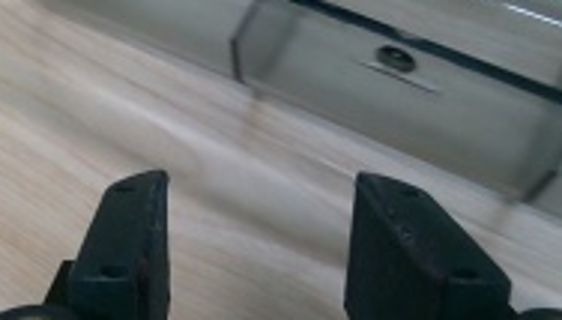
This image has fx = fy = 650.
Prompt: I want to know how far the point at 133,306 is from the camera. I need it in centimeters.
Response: about 7.0cm

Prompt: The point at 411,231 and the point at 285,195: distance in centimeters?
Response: about 5.4cm

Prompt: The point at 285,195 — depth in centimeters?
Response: about 13.6cm

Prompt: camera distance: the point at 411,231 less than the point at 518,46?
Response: yes

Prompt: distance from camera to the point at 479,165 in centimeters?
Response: about 12.8cm

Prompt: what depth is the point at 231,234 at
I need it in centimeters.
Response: about 13.3cm

